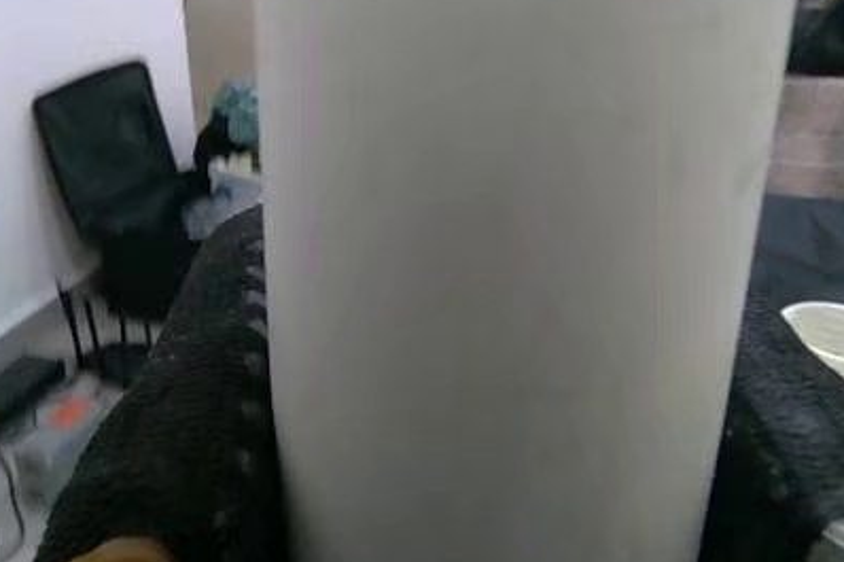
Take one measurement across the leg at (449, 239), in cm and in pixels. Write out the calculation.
Actual size ~ 3.3 cm
Edge pixels: (268, 239), (753, 239)
Size in the image = 753 - 268 = 485 px
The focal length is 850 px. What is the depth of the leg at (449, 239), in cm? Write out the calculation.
Distance from the camera = focal length * actual size / size in the image = 850 * 3.3 / 485 = 5.8 cm
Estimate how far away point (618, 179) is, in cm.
5.5
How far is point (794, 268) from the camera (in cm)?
46.1
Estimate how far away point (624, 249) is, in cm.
5.4
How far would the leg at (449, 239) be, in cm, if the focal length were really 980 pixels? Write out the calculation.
Distance from the camera = focal length * actual size / size in the image = 980 * 3.3 / 485 = 6.7 cm
